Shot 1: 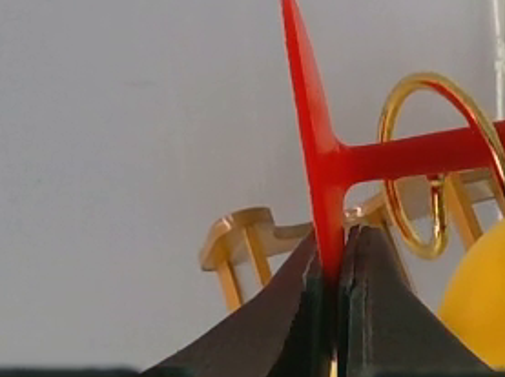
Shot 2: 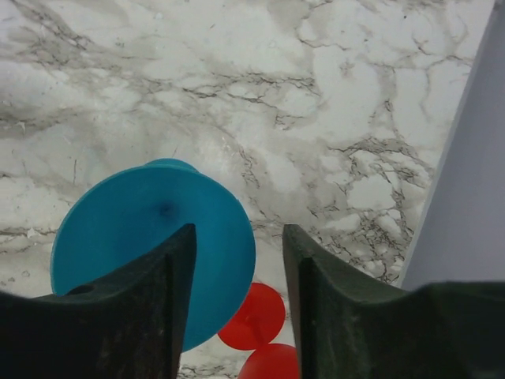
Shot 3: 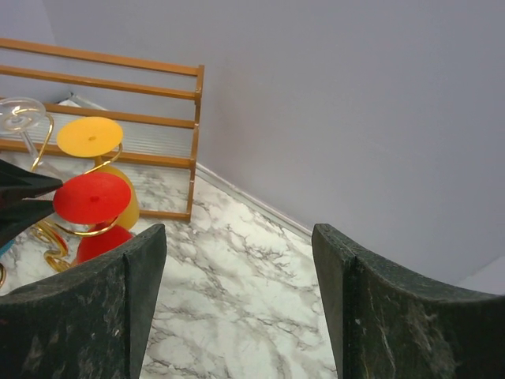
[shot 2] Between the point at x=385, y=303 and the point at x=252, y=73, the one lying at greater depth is the point at x=252, y=73.
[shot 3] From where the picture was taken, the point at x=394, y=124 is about 53.6 cm away.
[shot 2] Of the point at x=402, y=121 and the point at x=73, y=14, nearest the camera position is the point at x=73, y=14.
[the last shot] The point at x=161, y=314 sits 59.1 cm from the camera.
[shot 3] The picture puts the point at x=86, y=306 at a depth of 7.6 cm.
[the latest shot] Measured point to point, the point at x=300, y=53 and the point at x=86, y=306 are 55.5 cm apart.
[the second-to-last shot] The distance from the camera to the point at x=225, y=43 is 28.0 cm.
